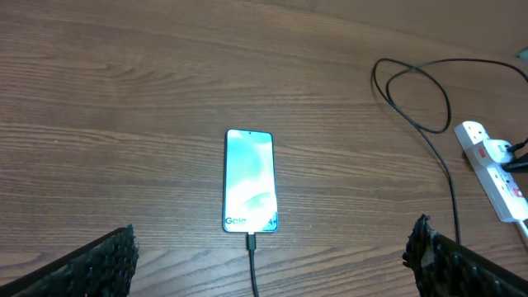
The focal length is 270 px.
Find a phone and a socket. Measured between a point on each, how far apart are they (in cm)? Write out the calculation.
Phone: pixel (250, 179), depth: about 39.3 cm
Socket: pixel (495, 178), depth: about 50.2 cm
Offset in the image plane: about 45.8 cm
Depth offset = 50.2 - 39.3 = 10.9 cm
Straight-line distance = sqrt(offset in the image plane^2 + depth offset^2) = sqrt(45.8^2 + 10.9^2) = 47.1 cm
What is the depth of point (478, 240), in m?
0.46
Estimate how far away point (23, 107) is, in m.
0.36
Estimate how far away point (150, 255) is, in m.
0.32
